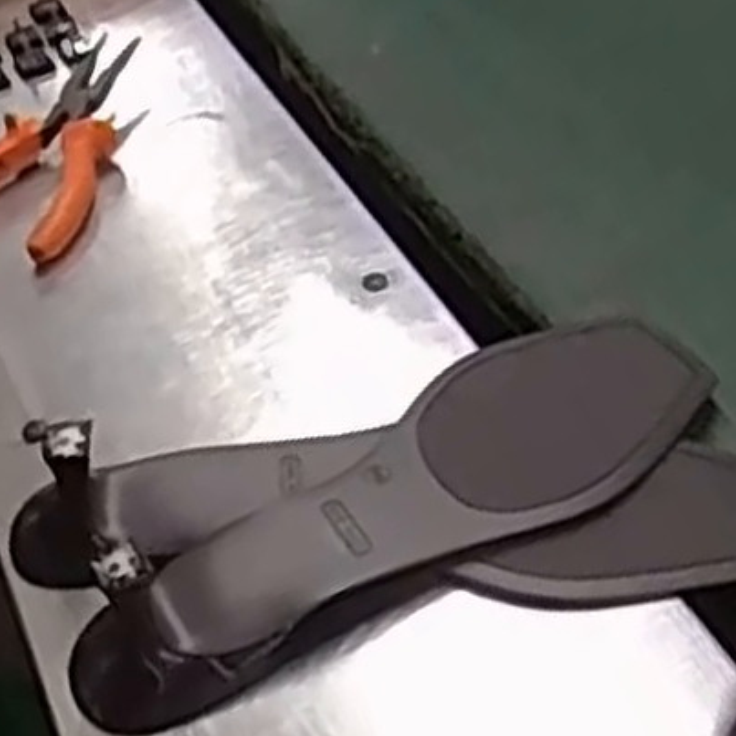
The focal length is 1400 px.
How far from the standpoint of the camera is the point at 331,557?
0.459 m

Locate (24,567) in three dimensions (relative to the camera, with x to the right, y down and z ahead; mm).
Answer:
(-122, 71, 491)

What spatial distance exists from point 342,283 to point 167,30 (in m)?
0.249

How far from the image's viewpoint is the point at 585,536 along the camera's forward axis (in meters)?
0.471

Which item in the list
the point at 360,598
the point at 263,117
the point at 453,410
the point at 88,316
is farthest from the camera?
the point at 263,117

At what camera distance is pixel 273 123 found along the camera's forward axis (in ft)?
2.190

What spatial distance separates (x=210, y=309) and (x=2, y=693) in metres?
0.272

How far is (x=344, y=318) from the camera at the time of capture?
0.566m

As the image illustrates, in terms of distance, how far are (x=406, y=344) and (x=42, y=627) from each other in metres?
0.179

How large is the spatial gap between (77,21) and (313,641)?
17.09 inches

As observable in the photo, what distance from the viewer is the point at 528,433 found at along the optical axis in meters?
0.501

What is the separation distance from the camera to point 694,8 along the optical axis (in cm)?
76.9

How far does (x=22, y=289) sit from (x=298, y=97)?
21.3 centimetres

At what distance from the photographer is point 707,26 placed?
757mm

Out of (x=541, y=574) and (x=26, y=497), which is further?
(x=26, y=497)

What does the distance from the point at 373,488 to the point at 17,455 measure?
5.64 inches

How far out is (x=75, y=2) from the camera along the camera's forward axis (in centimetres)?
78.9

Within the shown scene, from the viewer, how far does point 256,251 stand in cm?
60.2

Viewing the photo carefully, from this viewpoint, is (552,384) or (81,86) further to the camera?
(81,86)

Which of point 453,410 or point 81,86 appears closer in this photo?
point 453,410

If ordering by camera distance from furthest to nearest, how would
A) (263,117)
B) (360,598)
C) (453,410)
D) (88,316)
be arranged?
1. (263,117)
2. (88,316)
3. (453,410)
4. (360,598)

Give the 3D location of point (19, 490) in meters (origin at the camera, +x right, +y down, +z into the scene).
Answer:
(-0.131, 0.046, 0.518)

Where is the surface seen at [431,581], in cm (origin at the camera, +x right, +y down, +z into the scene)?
(2.1, 7.0, 46.2)
